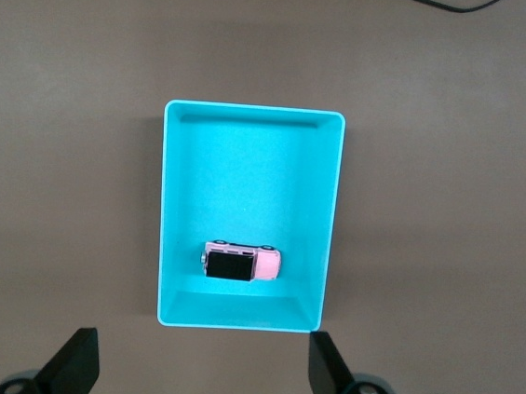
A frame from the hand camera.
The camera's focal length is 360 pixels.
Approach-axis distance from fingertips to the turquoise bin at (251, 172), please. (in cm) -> 43.5
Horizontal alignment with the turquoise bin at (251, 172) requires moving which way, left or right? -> right
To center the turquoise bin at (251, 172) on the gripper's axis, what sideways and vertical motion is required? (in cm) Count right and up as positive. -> [5.0, 6.6]
